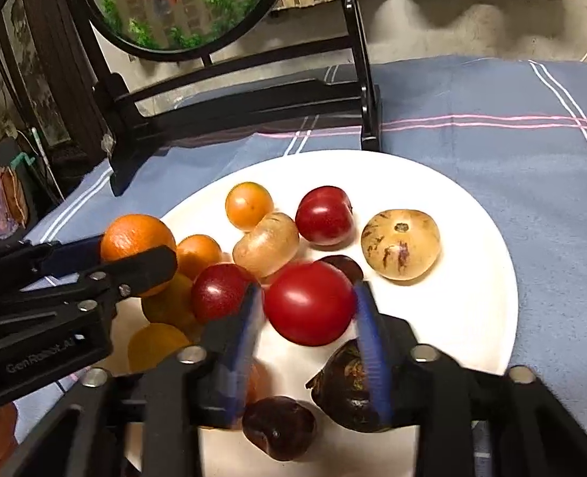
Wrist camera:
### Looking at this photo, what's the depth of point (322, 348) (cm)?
17.2 cm

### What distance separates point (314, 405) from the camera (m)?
0.149 m

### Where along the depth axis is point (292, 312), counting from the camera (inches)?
4.1 in

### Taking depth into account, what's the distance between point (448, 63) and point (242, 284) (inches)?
16.3 in

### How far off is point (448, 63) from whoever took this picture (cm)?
37.8 cm

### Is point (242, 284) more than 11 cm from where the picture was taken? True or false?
true

